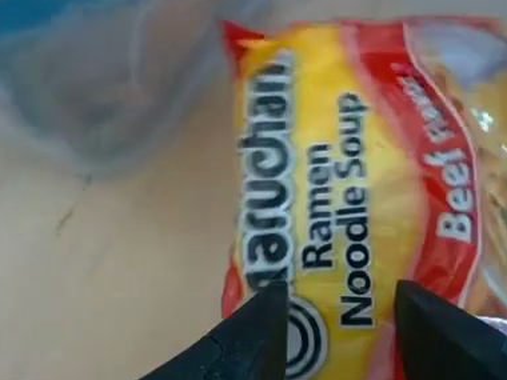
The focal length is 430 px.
how far in front of the tool tip is the red-and-yellow noodle packet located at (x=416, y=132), along the approach
[cm] Format: JSON
Answer: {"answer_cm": 2.8}
Which side of the fingers is the red-and-yellow noodle packet on, and how far over? [cm] Format: JSON Count right as positive.
Answer: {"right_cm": 2.3}
